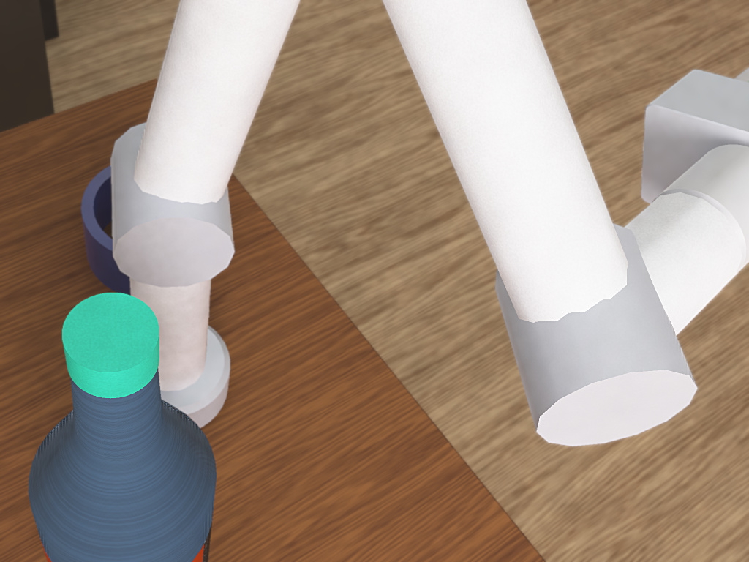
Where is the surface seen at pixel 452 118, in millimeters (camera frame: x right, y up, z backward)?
(26, 54, -312)

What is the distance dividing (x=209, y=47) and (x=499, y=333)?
1.378 meters

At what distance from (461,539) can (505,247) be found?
1.077 feet

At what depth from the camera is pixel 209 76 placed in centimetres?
38.0

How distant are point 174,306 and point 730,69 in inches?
81.73

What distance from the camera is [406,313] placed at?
169.1 cm

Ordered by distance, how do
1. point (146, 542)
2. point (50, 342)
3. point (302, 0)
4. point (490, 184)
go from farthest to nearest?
point (302, 0)
point (50, 342)
point (146, 542)
point (490, 184)

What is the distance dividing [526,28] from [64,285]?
1.470ft

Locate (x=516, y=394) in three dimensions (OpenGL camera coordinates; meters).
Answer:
(0.246, -0.196, -1.635)

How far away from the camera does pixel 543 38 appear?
2211mm

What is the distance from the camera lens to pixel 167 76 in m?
0.395

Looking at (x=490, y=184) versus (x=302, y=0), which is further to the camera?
(x=302, y=0)

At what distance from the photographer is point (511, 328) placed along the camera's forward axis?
349 millimetres

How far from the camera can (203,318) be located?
21.33 inches

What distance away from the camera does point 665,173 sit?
432mm

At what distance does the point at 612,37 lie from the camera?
7.413 feet

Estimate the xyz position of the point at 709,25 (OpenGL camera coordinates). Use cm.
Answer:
(84.0, 64.0, -235.9)

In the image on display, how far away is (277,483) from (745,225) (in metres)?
0.346

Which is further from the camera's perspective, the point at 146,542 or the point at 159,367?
the point at 159,367

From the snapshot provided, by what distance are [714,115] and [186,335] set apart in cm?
30.5

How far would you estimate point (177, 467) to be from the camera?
0.366 meters

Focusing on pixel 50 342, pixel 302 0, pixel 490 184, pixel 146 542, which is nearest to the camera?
pixel 490 184
